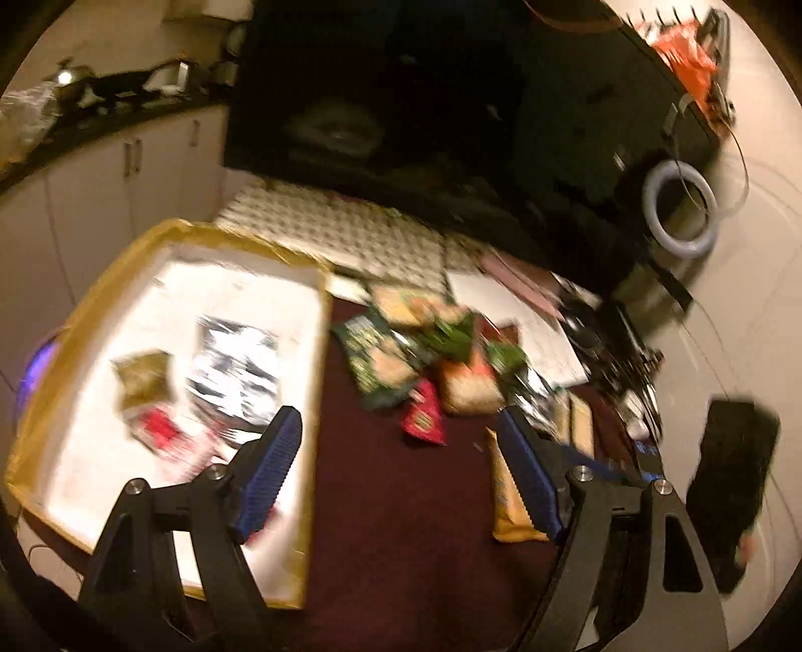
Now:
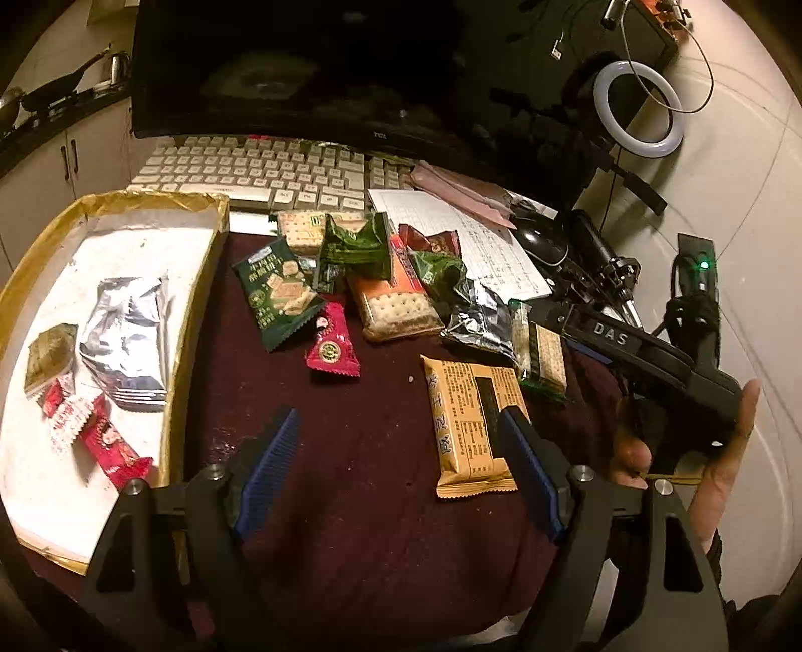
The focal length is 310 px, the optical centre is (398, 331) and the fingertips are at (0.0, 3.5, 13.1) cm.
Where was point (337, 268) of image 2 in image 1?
[433, 352]
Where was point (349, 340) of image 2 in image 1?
[437, 413]
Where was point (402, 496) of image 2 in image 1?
[465, 537]
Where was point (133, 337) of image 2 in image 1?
[252, 387]
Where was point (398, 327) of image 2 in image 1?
[472, 405]
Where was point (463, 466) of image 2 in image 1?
[516, 517]
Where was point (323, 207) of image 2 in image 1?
[409, 285]
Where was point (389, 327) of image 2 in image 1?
[466, 404]
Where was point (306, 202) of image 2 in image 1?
[395, 278]
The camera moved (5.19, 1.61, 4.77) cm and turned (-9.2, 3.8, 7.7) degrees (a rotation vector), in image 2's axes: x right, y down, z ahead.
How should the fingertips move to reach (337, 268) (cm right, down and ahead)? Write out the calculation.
Match in image 1: (433, 352)
Lens distortion: small
Corrected for the turn = (433, 352) rotated by (9.2, -3.8, -7.7) degrees = (412, 299)
Parallax in x = 412 - 337 = 75 px
Pixels from centre = 412 - 398 = 14 px
Depth = (focal length * move right - pixels from centre * move ahead) / parallax = (310 * 5.19 - 14 * 4.77) / 75 = (1608.9 - 66.78) / 75 = 1542.12 / 75 = 20.6 cm
Right of the camera ≈ -4.1 cm
Down from the camera ≈ -4.3 cm
From the fingertips = (right, down, depth) - fingertips = (-4.1, -4.3, 20.6) - (0.0, 3.5, 13.1) = (-4.1, -7.8, 7.5) cm
Between the fingers? no
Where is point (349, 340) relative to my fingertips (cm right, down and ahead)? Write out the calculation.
Match in image 1: (437, 413)
Lens distortion: small
Corrected for the turn = (437, 413) rotated by (9.2, -3.8, -7.7) degrees = (422, 357)
Parallax in x = 422 - 349 = 73 px
Pixels from centre = 422 - 398 = 24 px
Depth = (focal length * move right - pixels from centre * move ahead) / parallax = (310 * 5.19 - 24 * 4.77) / 73 = (1608.9 - 114.48) / 73 = 1494.42 / 73 = 20.5 cm
Right of the camera = (x - centre x) * depth / focal length = (349 - 398) * 20.5 / 310 = -3.2 cm
Down from the camera = (y - centre y) * depth / focal length = (340 - 331) * 20.5 / 310 = 0.6 cm
From the fingertips = (right, down, depth) - fingertips = (-3.2, 0.6, 20.5) - (0.0, 3.5, 13.1) = (-3.2, -2.9, 7.4) cm
Between the fingers? no
